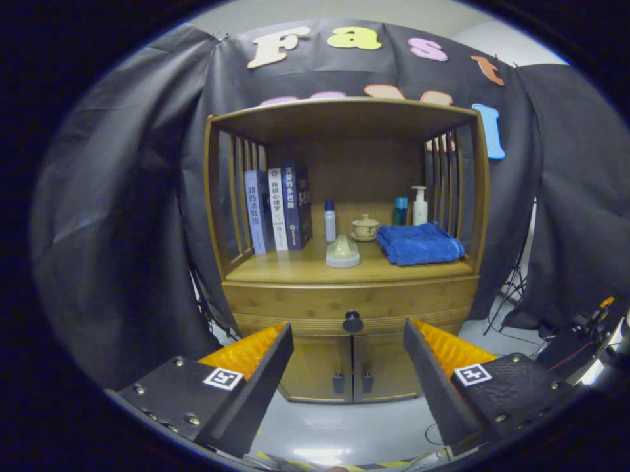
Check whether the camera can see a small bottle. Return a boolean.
true
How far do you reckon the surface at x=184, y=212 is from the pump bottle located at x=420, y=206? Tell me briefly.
0.810 meters or so.
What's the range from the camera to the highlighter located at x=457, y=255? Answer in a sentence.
I don't see a highlighter.
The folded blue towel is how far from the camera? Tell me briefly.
Maybe 0.418 meters.
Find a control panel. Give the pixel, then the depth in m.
This photo doesn't show any control panel.
